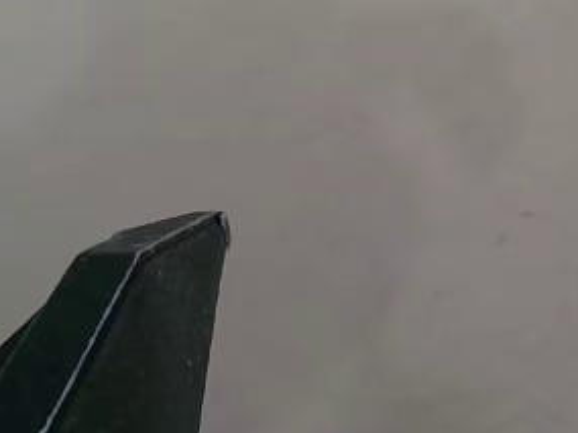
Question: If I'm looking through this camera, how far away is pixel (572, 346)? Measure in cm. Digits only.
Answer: 17.4

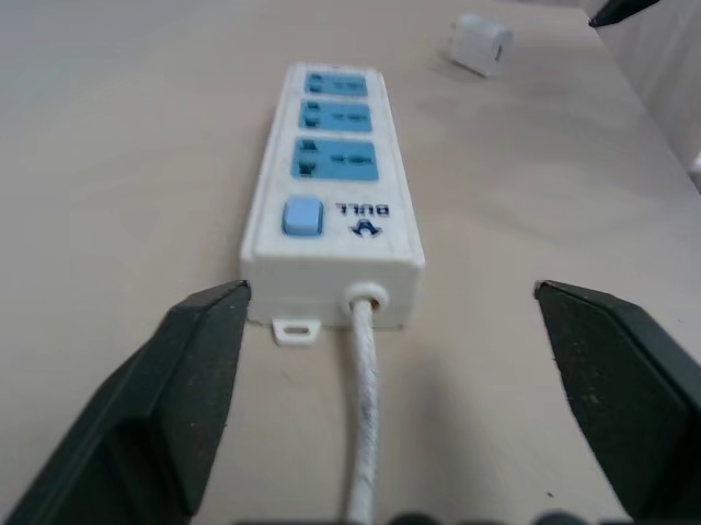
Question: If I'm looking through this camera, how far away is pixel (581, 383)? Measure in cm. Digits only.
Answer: 8.4

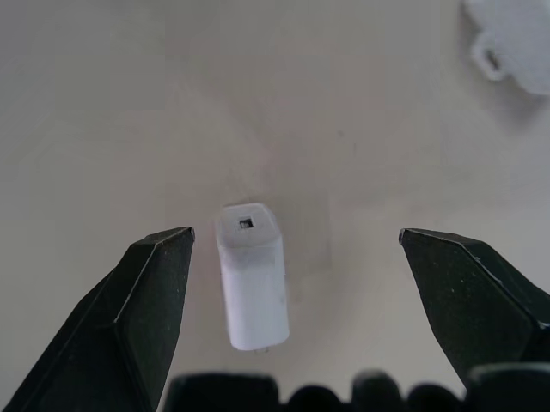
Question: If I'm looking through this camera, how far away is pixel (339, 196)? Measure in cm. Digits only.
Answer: 12.8

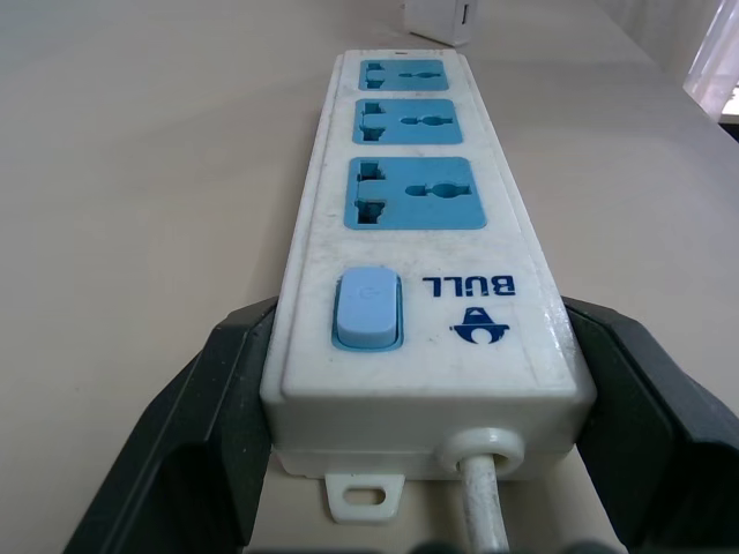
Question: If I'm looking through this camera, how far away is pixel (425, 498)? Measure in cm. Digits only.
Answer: 9.4

